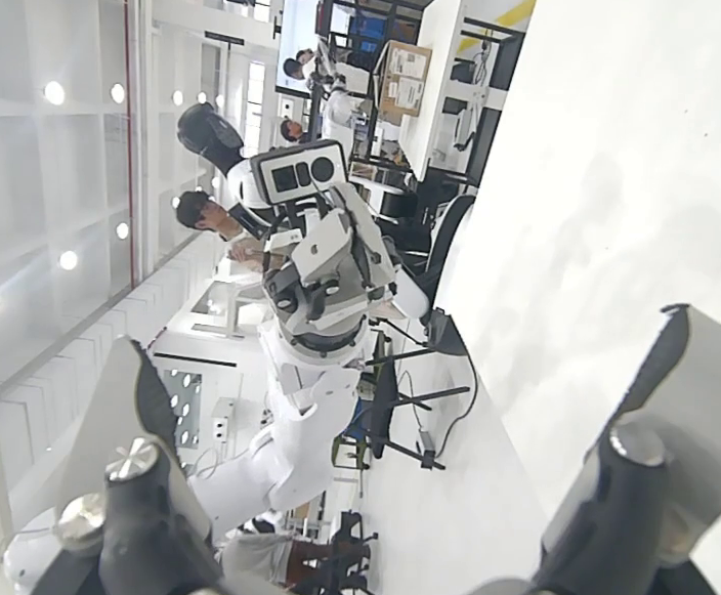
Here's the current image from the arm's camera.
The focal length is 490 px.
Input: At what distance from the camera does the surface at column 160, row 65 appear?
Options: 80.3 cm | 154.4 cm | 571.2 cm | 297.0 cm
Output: 571.2 cm
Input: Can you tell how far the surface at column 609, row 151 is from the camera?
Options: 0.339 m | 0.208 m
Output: 0.339 m
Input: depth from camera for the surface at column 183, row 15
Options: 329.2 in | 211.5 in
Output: 211.5 in
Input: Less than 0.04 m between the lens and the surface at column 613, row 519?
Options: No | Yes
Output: No
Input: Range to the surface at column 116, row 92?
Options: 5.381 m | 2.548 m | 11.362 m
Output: 5.381 m
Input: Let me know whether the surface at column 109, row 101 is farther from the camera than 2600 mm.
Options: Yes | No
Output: Yes
